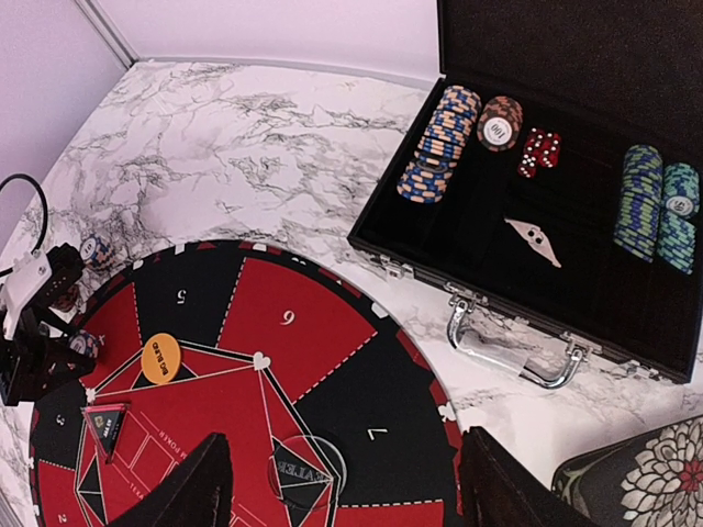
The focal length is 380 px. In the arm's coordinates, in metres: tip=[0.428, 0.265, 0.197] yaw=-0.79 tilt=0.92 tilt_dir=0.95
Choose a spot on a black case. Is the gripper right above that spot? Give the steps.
Black case: at (604, 74)
Going straight down, the gripper lands at: (397, 436)
Error right in the picture ≈ 0.214 m
Error up in the picture ≈ 0.256 m
Picture right, in the arm's axes = (cos(yaw), sin(yaw)) = (cos(-0.79), sin(-0.79)) = (0.704, -0.710)
Picture up, in the arm's axes = (-sin(yaw), cos(yaw)) = (0.710, 0.704)
Move = error right · picture right + error up · picture up = 0.214 · (0.704, -0.710) + 0.256 · (0.710, 0.704) = (0.332, 0.028) m
New position = tip + move = (0.428, 0.265) + (0.332, 0.028) = (0.760, 0.293) m
Length of the move = √(0.332² + 0.028²) = 0.333 m
Lined up (within 0.02 m)? 0.333 ≥ 0.02, so no
